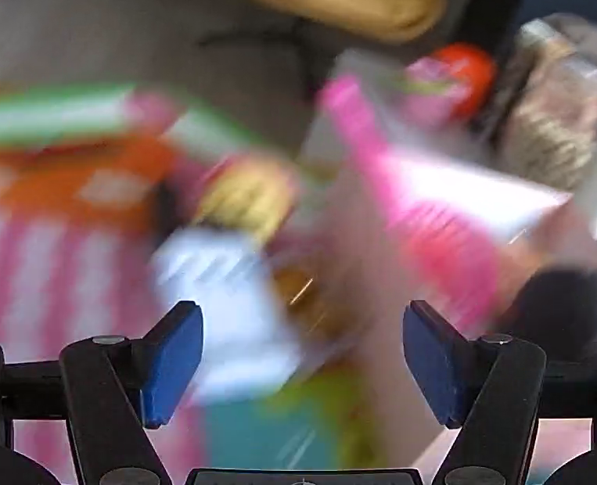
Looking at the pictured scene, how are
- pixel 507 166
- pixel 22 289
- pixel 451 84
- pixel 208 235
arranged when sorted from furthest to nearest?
pixel 451 84
pixel 507 166
pixel 208 235
pixel 22 289

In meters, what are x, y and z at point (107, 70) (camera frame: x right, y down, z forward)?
(-0.604, -0.528, 1.718)

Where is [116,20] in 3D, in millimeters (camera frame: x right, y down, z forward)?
(-705, -838, 2065)

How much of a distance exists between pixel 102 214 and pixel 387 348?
181 millimetres

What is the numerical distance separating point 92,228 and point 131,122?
13.1 cm

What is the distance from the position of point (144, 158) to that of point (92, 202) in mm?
68

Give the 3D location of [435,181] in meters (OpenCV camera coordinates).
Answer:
(0.090, -0.040, 0.379)

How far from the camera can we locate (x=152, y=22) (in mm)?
2173

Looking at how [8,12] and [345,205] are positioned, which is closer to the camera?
[345,205]

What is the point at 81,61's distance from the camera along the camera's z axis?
170.0 cm

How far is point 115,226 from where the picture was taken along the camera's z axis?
0.329 m

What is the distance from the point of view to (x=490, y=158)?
3.309ft

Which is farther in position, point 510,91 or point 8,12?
point 8,12

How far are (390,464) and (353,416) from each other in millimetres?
35

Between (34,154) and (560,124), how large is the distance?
810 millimetres

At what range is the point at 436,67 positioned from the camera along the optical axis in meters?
1.030

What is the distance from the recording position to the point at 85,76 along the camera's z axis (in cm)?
164.0

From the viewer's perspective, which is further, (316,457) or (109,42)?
(109,42)

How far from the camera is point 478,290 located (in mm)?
318

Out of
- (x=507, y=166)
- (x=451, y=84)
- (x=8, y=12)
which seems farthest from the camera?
(x=8, y=12)

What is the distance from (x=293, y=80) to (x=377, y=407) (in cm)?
200.4

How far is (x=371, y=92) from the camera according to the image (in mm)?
1078

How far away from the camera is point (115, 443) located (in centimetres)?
7.2
